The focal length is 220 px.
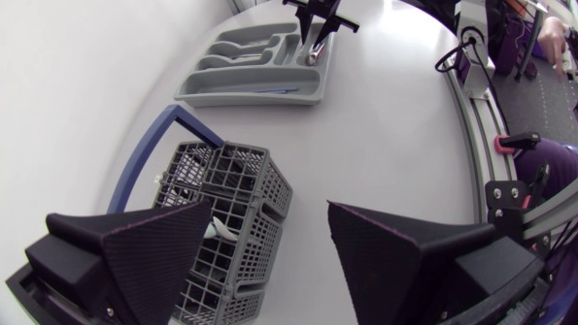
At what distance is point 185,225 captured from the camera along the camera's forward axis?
77 millimetres

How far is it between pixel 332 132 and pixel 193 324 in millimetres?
344

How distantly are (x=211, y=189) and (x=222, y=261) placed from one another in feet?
0.29

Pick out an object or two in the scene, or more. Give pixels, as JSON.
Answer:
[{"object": "basket", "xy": [223, 219]}]

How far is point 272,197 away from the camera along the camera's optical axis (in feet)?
0.88

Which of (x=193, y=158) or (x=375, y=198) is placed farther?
(x=375, y=198)

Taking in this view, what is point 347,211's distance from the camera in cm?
8.4

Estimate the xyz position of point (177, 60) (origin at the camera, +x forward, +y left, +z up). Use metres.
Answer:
(0.702, 0.428, 0.389)

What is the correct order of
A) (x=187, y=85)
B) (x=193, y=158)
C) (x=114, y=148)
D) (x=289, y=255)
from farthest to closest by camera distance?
(x=114, y=148) > (x=187, y=85) > (x=289, y=255) > (x=193, y=158)

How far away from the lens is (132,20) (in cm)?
51.0

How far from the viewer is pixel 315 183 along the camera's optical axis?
33.6 cm

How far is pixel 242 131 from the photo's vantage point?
0.43 metres

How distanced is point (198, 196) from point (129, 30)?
0.72 meters

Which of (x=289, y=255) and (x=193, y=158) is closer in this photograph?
(x=193, y=158)

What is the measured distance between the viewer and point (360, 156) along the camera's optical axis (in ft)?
1.10

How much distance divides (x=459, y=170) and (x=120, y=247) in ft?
1.28

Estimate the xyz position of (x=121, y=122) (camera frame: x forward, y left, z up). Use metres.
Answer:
(0.567, 0.551, 0.124)

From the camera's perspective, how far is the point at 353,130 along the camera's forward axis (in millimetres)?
360
